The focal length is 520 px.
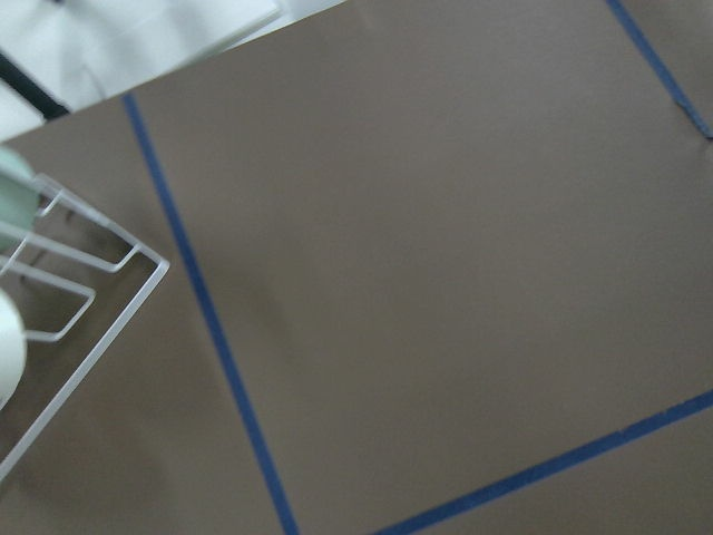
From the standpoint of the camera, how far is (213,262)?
387 mm

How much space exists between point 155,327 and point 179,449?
3.48 inches

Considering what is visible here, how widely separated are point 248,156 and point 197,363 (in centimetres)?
16.2

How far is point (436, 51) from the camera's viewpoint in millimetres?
415

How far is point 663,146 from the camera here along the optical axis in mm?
388

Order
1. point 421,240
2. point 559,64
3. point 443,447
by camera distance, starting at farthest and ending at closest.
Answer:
1. point 559,64
2. point 421,240
3. point 443,447

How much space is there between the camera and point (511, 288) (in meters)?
0.371

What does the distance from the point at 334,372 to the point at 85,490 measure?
19.0cm

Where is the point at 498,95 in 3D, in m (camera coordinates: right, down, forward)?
(0.110, -0.136, 0.403)

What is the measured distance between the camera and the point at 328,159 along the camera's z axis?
399mm

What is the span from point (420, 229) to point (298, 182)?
0.328ft

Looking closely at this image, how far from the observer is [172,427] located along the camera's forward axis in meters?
0.362

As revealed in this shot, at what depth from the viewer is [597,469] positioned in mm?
343

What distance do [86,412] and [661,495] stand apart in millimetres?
396

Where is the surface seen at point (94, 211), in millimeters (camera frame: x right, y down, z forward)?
(-202, -46, 397)

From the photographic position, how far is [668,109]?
394 millimetres

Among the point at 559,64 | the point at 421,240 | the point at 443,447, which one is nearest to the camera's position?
the point at 443,447

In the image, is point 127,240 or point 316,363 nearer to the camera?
point 316,363

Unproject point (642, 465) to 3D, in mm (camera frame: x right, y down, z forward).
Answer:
(189, 129, 343)

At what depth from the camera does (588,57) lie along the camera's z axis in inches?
16.01

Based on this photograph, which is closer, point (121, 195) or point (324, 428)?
point (324, 428)

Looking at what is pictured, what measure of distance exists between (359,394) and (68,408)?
0.207 metres

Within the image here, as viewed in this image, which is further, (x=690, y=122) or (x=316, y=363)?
(x=690, y=122)
